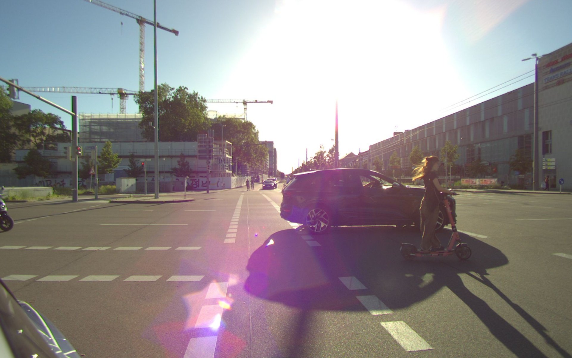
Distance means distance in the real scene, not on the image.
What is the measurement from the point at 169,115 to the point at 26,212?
5325 centimetres

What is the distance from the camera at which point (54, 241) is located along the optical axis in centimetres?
711

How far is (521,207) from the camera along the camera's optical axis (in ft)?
40.5

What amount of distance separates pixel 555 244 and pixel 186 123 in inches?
2488

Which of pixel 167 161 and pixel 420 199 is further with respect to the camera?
pixel 167 161

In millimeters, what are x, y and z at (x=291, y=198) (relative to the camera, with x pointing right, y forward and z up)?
(253, 7533, -498)

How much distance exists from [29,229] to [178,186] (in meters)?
39.0

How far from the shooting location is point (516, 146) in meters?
54.1

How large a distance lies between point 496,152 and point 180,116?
6473 cm

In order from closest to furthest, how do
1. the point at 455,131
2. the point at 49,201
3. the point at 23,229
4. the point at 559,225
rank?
1. the point at 559,225
2. the point at 23,229
3. the point at 49,201
4. the point at 455,131

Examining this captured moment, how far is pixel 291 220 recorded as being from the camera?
295 inches

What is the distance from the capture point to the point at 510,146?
55.6 m

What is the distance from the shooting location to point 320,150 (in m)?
49.1

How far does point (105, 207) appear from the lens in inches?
580

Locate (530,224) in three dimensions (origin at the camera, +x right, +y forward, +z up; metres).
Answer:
(6.74, 8.04, -1.21)

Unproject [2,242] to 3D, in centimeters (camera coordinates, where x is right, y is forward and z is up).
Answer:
(-665, 709, -148)

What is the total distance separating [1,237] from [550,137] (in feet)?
211

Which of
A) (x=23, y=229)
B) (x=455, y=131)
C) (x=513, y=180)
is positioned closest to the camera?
(x=23, y=229)

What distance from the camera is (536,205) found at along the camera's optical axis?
12.6 m

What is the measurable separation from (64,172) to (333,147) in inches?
1989

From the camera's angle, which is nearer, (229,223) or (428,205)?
(428,205)

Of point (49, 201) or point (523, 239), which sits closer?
point (523, 239)

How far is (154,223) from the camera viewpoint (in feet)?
32.3
